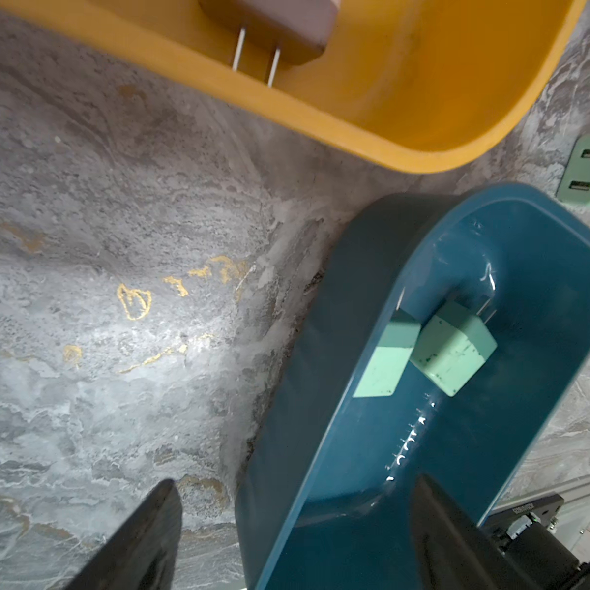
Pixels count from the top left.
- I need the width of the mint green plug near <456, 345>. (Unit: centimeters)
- 4 centimeters
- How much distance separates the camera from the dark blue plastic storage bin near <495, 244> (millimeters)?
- 197 millimeters
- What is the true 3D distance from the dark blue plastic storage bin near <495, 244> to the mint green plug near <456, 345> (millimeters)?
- 61 millimeters
